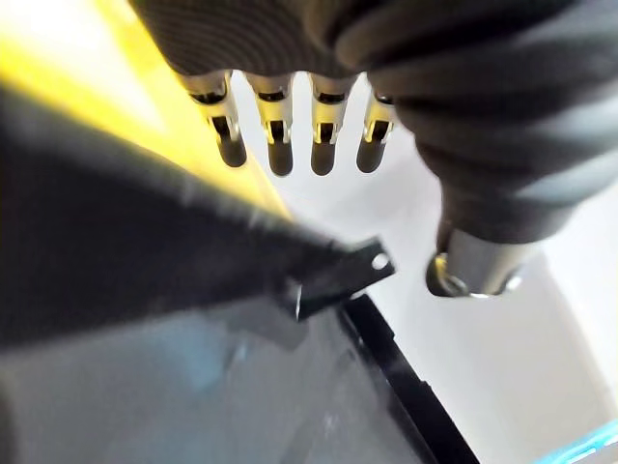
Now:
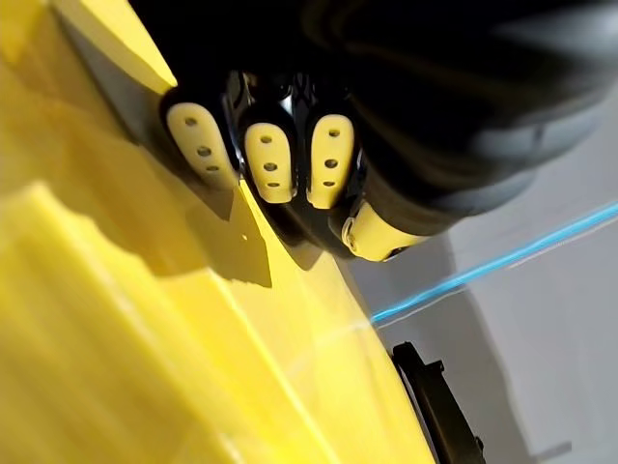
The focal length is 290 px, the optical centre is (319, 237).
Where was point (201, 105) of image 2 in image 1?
moved
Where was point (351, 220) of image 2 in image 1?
moved
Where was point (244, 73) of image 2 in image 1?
moved
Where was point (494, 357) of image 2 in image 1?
out of view
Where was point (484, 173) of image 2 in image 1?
on the gripper
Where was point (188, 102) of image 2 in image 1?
moved
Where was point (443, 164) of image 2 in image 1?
on the gripper
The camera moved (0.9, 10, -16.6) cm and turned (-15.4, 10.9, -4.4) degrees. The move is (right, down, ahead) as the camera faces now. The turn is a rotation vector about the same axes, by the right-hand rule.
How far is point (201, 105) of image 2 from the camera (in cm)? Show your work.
Match in image 1: it moved, so can't triangulate
Estimated depth ≈ 7.0 cm
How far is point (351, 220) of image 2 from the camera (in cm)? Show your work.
Match in image 1: it moved, so can't triangulate
Estimated depth ≈ 9.7 cm
